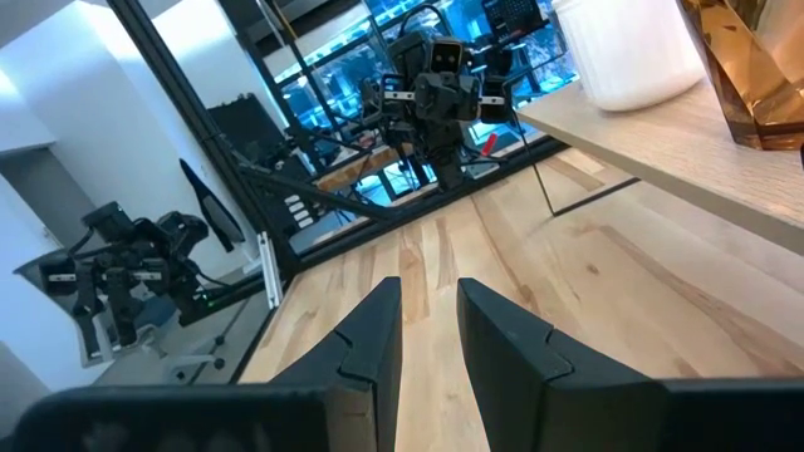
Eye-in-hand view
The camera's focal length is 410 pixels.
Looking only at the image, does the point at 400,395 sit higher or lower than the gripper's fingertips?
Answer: In the image, the point at 400,395 appears lower than the gripper's fingertips.
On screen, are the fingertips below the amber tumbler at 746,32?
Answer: Yes.
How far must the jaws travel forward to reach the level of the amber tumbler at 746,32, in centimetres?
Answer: To be level with the amber tumbler at 746,32, the gripper must still advance 8.7 centimetres.
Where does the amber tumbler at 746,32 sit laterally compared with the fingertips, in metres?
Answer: The horizontal offset in the image from the tool tip to the amber tumbler at 746,32 is 0.130 metres to the right.
